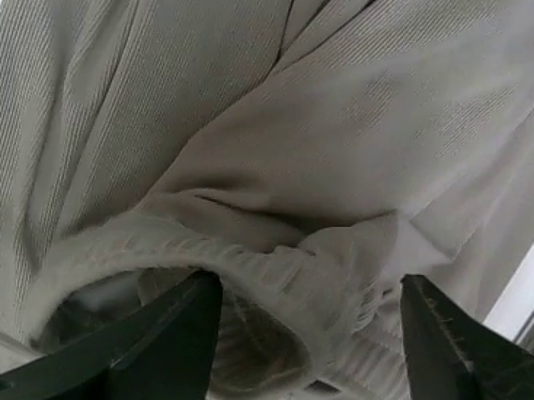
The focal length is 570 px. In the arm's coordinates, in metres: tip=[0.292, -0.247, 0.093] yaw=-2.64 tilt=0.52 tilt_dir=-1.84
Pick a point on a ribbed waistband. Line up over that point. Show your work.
Ribbed waistband: pixel (297, 282)
Where the gripper would land: (249, 184)
Error right in the image ≈ 0.006 m
Error up in the image ≈ -0.024 m
Image right, in the arm's axes = (cos(yaw), sin(yaw)) = (cos(-2.64), sin(-2.64)) = (-0.877, -0.481)
Image up, in the arm's axes = (-sin(yaw), cos(yaw)) = (0.481, -0.877)
Move = error right × image right + error up × image up = 0.006 × (-0.877, -0.481) + (-0.024) × (0.481, -0.877) = (-0.017, 0.018) m
New position = tip + move = (0.292, -0.247) + (-0.017, 0.018) = (0.275, -0.229) m
Length of the move = √((-0.017)² + 0.018²) = 0.025 m
Lined up before moving (within 0.02 m)? 0.025 ≥ 0.02, so no
